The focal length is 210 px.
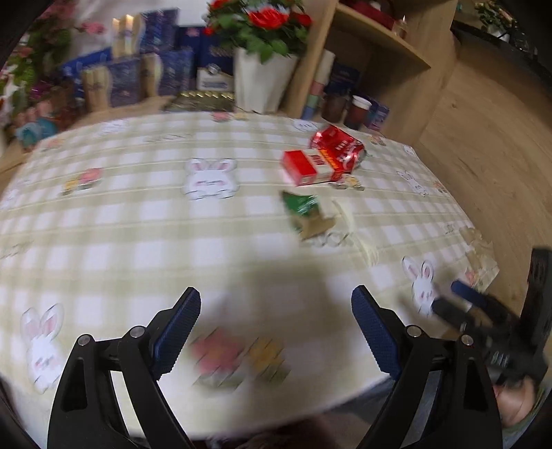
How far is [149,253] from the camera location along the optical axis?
189 mm

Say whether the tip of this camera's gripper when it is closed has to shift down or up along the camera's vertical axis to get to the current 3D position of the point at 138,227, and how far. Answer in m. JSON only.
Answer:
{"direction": "up", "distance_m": 0.037}

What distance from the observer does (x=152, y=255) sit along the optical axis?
189mm

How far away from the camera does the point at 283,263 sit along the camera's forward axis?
8.64 inches

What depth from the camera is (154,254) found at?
190 millimetres

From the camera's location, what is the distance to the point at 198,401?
118 mm

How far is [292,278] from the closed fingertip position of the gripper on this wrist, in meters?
0.08

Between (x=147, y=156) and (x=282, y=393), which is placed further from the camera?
(x=147, y=156)

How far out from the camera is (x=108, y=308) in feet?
0.46

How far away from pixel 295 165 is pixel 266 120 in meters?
0.23

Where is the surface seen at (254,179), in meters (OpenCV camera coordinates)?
(-0.029, -0.072, 0.296)

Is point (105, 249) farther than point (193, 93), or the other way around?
point (193, 93)

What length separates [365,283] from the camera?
0.740ft

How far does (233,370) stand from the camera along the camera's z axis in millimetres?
143

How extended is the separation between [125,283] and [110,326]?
46mm

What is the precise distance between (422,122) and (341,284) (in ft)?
2.53

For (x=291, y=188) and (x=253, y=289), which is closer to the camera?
(x=253, y=289)

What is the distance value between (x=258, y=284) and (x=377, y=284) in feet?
0.47

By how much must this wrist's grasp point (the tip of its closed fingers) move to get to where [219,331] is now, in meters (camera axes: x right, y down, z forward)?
(-0.046, 0.052, 0.031)

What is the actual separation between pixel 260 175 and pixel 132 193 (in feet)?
0.60

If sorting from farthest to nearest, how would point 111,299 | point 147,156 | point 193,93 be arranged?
point 193,93
point 147,156
point 111,299

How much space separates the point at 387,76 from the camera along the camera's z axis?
598 mm

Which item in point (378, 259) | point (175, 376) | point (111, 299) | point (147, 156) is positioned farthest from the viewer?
point (147, 156)

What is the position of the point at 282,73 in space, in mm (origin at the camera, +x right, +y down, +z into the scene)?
(20, -402, 440)

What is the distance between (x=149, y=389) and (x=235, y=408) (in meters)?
0.12

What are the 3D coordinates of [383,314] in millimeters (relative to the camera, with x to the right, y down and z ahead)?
(48, 37, 79)

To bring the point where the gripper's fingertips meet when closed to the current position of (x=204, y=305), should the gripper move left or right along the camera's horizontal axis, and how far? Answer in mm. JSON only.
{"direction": "left", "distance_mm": 62}
